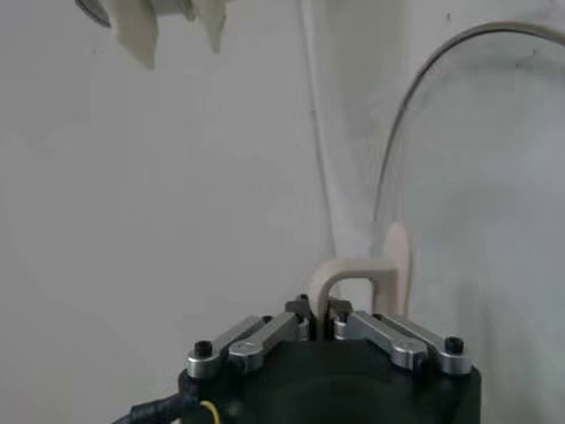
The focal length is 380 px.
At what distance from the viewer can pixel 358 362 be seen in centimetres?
15.8

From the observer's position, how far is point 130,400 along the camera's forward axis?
0.642m

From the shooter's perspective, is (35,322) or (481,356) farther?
(35,322)

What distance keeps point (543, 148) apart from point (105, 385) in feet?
2.325

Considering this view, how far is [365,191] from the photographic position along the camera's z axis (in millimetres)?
392

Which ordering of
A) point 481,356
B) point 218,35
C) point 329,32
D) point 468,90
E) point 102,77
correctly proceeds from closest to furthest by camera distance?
point 468,90 < point 481,356 < point 218,35 < point 329,32 < point 102,77

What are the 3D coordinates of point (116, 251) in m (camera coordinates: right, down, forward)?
(-0.264, 0.063, 0.611)

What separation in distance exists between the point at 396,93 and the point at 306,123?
1.111 ft

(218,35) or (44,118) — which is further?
(44,118)

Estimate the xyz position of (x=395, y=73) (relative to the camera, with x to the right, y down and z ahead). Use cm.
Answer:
(8.2, -10.1, 27.2)

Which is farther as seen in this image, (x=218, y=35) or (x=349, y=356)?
(x=218, y=35)

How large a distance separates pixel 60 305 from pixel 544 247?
0.672 m

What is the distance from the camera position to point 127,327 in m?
0.627

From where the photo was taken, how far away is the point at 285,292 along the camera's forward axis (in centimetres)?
63.8

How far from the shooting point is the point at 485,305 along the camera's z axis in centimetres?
19.4

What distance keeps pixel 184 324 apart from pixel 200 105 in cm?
35.6

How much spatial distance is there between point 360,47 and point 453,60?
0.537 ft

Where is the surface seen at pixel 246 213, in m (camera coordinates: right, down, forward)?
(-0.057, 0.003, 0.618)

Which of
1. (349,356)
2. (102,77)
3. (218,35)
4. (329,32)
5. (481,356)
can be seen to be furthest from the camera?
(102,77)

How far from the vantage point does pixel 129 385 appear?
63.9 centimetres

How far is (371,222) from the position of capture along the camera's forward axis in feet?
1.264

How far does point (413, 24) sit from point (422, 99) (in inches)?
1.87

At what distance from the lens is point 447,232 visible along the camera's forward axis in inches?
8.75
